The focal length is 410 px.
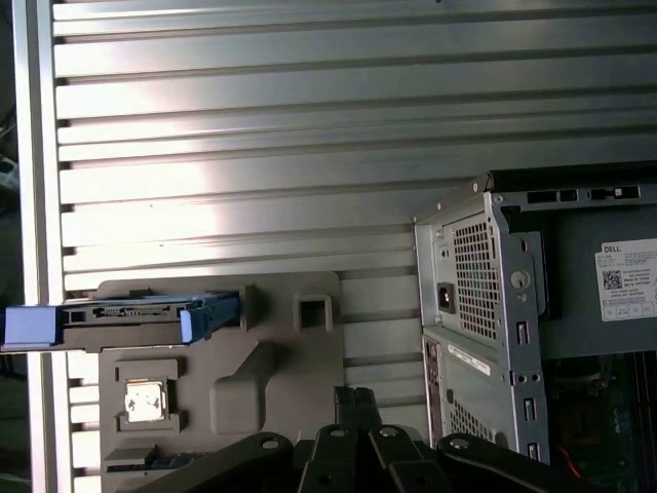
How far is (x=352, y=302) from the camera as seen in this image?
37.4 centimetres

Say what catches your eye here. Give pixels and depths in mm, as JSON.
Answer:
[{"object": "small square chip", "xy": [145, 402], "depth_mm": 346}, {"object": "grey holder", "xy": [293, 359], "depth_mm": 365}, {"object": "ribbed metal table", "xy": [309, 123], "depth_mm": 379}, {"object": "disk", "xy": [134, 317], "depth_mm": 216}]

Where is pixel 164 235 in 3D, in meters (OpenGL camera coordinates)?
(-0.151, 0.015, -0.373)

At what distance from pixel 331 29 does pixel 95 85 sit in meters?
0.23

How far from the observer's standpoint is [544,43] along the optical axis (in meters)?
0.39

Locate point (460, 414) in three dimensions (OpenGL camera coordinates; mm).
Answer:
(92, -113, -280)

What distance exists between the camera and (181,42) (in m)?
0.38

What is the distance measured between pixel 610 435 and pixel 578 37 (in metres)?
0.37

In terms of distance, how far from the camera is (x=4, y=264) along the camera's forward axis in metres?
0.46

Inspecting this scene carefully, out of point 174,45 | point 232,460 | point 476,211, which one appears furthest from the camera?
point 174,45

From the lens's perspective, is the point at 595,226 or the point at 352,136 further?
the point at 352,136

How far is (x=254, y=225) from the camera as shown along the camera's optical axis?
375 mm

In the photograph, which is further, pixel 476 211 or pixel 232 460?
pixel 476 211

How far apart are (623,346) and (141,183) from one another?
15.20 inches

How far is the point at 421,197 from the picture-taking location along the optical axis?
0.38 m

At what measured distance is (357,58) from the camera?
0.38 metres

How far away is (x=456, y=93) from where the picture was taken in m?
0.38

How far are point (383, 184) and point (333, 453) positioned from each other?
0.31 metres
